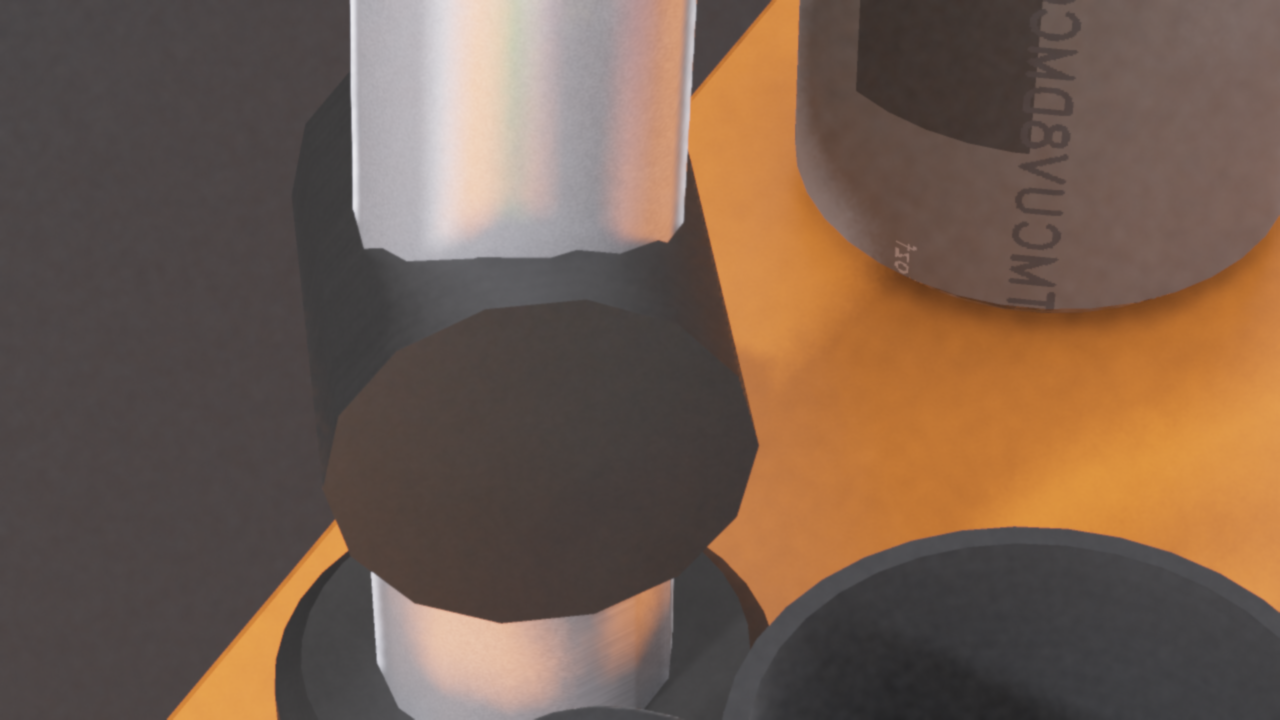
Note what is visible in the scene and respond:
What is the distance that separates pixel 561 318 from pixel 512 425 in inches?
0.70

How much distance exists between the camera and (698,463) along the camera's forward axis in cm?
46.4

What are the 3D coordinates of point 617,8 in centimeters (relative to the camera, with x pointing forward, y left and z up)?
(42.9, 0.3, 4.1)

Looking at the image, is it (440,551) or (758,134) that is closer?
(440,551)

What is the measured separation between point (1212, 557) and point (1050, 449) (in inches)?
1.36

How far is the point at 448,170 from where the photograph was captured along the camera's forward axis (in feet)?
1.454

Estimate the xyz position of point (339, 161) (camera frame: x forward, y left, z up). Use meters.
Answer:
(0.480, 0.039, 0.026)

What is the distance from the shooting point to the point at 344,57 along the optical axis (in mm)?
935

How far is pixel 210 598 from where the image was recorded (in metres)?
0.961

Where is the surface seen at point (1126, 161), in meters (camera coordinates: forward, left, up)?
(0.603, -0.079, 0.032)

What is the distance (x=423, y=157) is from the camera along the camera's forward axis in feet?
1.456

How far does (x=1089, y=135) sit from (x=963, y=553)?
0.542ft

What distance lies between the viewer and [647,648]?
0.507m

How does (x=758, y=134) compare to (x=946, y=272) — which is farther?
(x=758, y=134)

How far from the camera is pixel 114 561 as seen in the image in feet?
2.973

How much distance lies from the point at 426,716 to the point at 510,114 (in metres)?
0.108

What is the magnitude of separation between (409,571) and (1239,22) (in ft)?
0.636

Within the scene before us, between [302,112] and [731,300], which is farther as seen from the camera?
[302,112]

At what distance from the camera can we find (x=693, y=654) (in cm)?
52.1

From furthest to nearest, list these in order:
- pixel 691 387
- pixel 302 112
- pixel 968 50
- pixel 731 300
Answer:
pixel 302 112
pixel 731 300
pixel 968 50
pixel 691 387

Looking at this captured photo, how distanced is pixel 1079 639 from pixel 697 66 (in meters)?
0.712

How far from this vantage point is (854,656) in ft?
1.481

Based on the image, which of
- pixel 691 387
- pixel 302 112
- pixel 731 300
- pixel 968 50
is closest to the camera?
pixel 691 387
